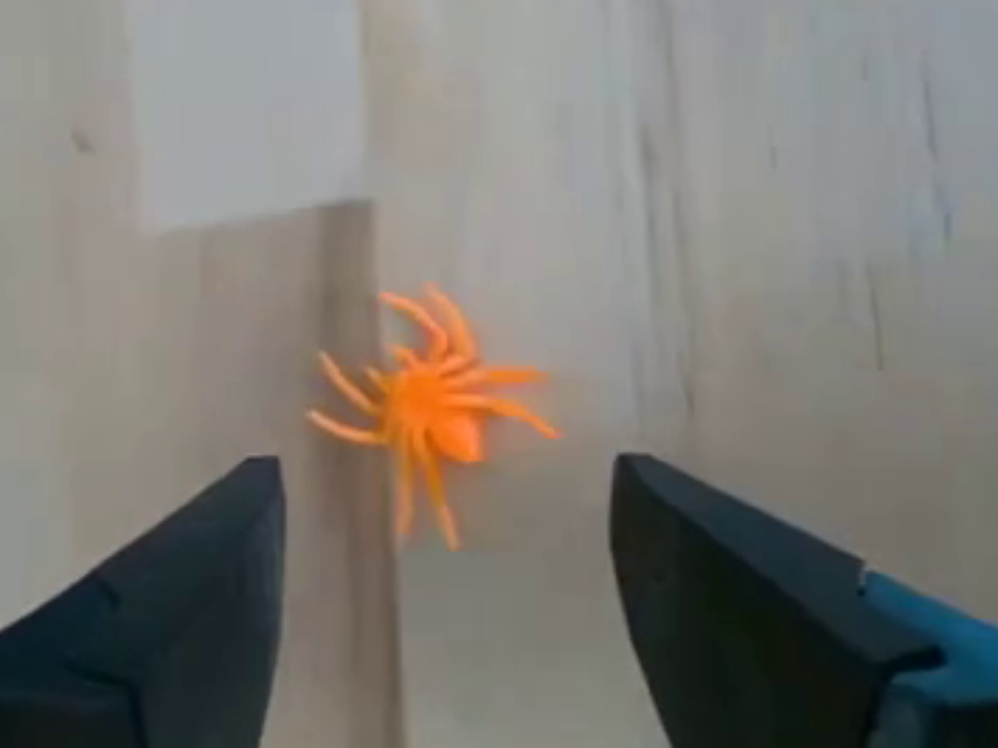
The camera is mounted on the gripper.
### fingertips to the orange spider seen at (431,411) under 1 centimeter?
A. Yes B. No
B. No

